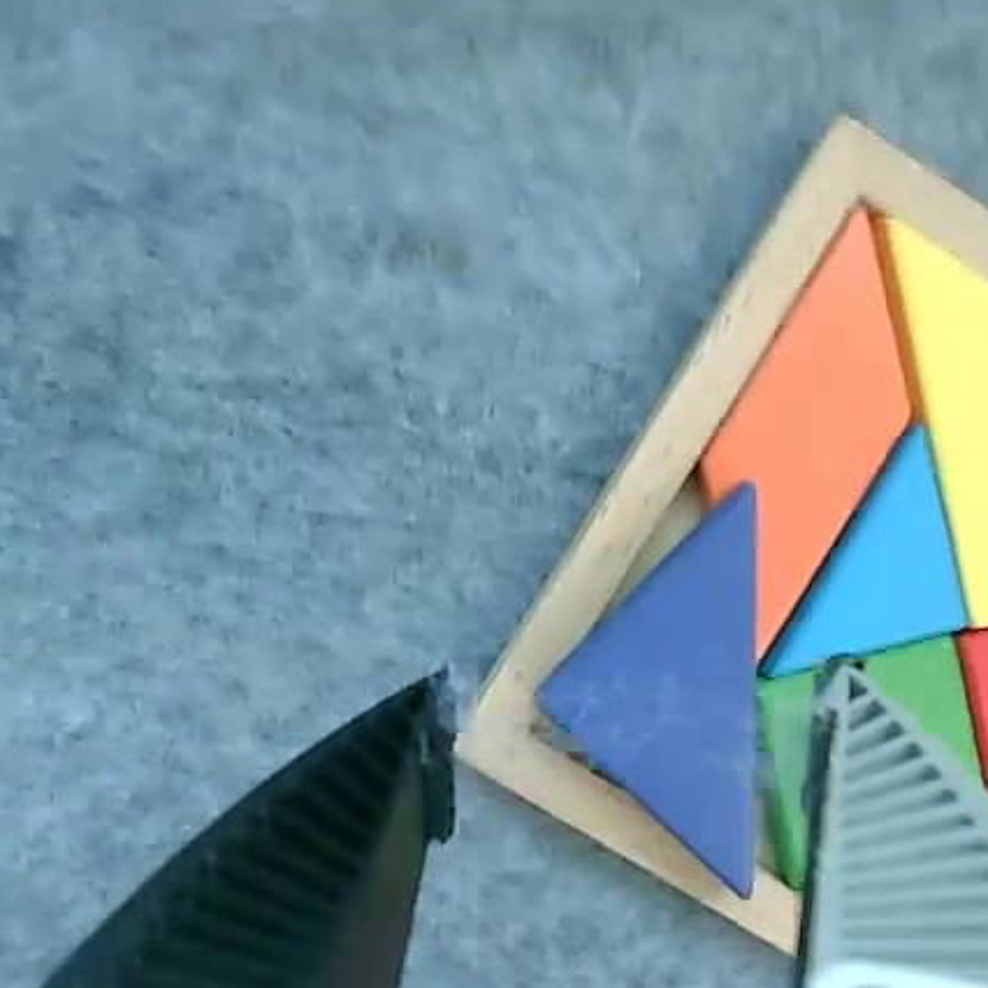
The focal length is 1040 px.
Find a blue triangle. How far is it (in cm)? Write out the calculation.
Location: (650, 692)
Endpoints: (539, 691), (752, 691)
Size in pixels = 752 - 539 = 213 px
Actual size ~ 3.4 cm
Distance = focal length * actual size / size in pixels = 1040 * 3.4 / 213 = 16.6 cm
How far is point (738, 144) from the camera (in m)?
0.174
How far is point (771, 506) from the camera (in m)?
0.170
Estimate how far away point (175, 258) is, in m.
0.171
